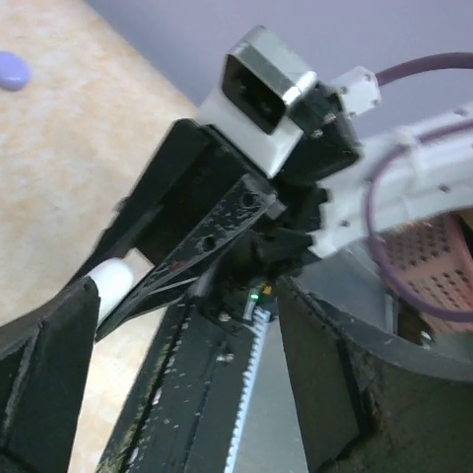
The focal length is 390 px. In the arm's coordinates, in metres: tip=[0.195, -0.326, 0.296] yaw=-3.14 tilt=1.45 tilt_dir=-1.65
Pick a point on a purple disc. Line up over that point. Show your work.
Purple disc: at (7, 69)
Spot straight below the gripper: (21, 393)
Gap right in the image ≈ -0.106 m
Gap up in the image ≈ 0.351 m
Image right, in the arm's axes = (cos(yaw), sin(yaw)) = (cos(-3.14), sin(-3.14)) = (-1.000, -0.002)
Image up, in the arm's axes = (-sin(yaw), cos(yaw)) = (0.002, -1.000)
Move = gap right × image right + gap up × image up = -0.106 × (-1.000, -0.002) + 0.351 × (0.002, -1.000) = (0.107, -0.351) m
Goal = tip + move = (0.195, -0.326) + (0.107, -0.351) = (0.302, -0.677) m
Length of the move = √(0.107² + (-0.351)²) = 0.367 m
Lined up already (within 0.02 m)? 0.367 ≥ 0.02, so no
